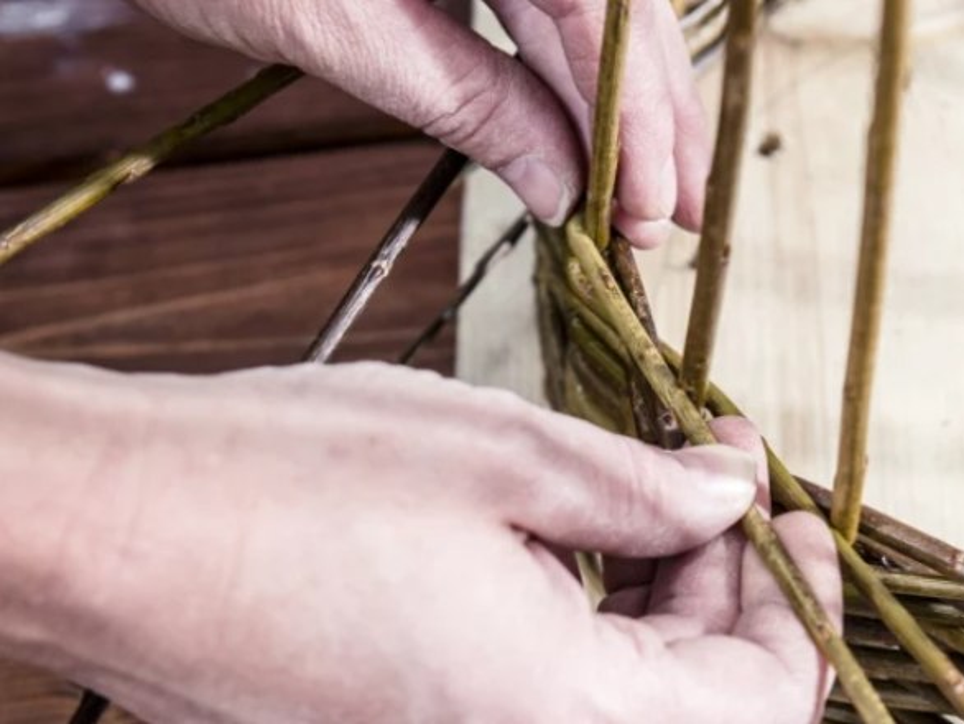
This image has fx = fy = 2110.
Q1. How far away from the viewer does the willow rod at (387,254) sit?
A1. approx. 53.8 centimeters

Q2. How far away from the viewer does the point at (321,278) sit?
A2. approx. 71.9 centimeters

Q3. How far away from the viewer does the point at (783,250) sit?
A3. approx. 68.2 centimeters

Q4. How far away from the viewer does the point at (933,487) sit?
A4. approx. 62.3 centimeters

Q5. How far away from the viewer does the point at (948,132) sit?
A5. approx. 72.1 centimeters

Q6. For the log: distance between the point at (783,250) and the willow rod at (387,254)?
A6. approx. 18.2 centimeters

